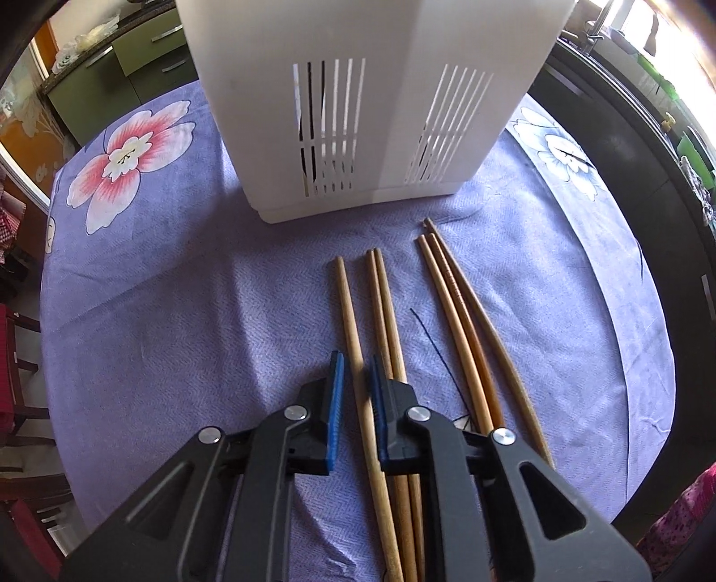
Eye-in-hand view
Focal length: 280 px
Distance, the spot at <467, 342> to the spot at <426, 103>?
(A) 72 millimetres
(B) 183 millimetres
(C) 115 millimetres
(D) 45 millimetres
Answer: (C) 115 millimetres
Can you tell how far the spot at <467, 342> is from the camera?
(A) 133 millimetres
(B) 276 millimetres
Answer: (A) 133 millimetres
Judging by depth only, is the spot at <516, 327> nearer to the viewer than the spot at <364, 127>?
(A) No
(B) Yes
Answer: (A) No
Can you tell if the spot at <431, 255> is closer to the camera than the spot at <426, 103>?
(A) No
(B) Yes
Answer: (A) No
